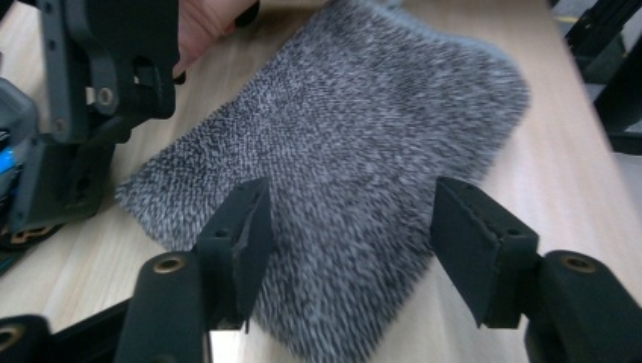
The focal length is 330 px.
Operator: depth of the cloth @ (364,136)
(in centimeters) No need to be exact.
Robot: approx. 13 centimeters
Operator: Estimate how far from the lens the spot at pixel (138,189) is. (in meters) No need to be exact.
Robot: approx. 0.11 meters
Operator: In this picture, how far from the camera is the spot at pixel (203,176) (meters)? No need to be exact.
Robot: approx. 0.12 meters
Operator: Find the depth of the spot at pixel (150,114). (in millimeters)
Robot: approx. 97 millimeters
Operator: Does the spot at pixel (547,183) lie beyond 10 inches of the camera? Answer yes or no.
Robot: no
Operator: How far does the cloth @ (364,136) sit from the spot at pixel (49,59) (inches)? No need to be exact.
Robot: approx. 4 inches
